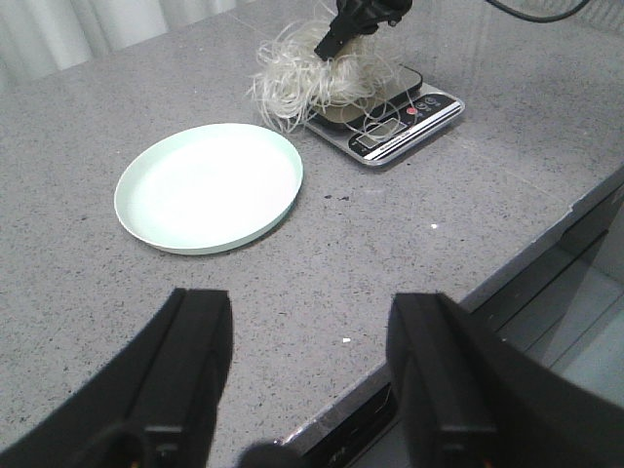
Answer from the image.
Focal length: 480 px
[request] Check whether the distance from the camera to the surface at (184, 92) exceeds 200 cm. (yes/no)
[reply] No.
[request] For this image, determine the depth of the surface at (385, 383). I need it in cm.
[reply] Maybe 35.8 cm.
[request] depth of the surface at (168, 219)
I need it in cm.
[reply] Depth: 45.8 cm.
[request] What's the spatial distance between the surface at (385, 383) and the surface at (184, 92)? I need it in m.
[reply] Somewhere around 0.459 m.
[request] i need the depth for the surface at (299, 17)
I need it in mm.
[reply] It's 777 mm away.
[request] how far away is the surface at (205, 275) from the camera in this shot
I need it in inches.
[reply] About 16.2 in from the camera.
